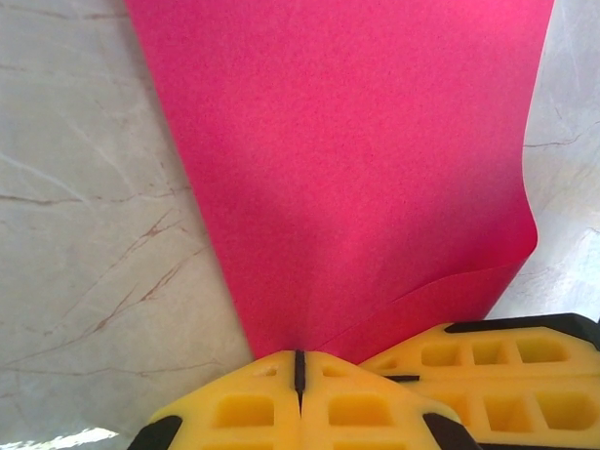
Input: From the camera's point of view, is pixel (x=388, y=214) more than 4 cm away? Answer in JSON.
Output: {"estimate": true}
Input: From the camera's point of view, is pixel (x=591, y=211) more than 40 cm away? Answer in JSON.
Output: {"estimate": false}
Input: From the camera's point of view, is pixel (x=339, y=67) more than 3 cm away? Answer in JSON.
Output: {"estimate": true}
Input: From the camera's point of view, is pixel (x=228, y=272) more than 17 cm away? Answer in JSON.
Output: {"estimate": false}
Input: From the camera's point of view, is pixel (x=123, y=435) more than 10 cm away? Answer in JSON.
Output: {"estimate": false}
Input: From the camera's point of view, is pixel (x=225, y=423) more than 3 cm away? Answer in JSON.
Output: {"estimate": true}
